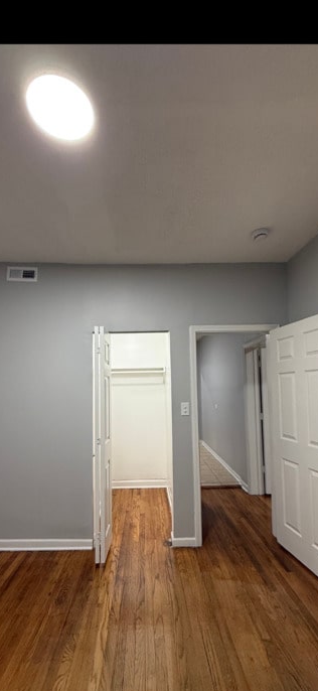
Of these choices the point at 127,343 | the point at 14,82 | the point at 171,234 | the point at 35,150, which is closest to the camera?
the point at 14,82

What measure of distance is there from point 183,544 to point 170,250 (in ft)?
8.03

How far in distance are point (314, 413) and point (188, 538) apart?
148 centimetres

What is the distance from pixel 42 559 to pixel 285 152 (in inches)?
124

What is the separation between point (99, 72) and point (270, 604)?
2756 mm

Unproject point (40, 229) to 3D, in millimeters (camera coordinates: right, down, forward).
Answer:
(-826, -797, 2426)

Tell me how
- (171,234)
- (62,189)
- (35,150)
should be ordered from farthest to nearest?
(171,234), (62,189), (35,150)

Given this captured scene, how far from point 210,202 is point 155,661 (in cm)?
246

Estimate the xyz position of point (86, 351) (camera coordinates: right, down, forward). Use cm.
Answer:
(-65, 6, 299)

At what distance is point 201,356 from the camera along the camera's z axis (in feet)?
24.4

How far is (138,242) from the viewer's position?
2631mm

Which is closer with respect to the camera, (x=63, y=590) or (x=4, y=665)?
(x=4, y=665)

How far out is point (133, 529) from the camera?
10.4 feet

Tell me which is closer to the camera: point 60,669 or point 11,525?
point 60,669

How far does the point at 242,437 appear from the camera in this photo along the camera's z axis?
15.6ft

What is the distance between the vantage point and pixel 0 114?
143cm

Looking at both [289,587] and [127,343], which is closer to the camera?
[289,587]

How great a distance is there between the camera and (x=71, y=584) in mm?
2175

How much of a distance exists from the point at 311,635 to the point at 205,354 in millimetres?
5553

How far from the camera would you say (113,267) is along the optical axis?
3080 mm

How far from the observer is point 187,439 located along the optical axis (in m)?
2.89

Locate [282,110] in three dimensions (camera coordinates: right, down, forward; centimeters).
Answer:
(49, -93, 147)

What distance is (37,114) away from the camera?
1.43m
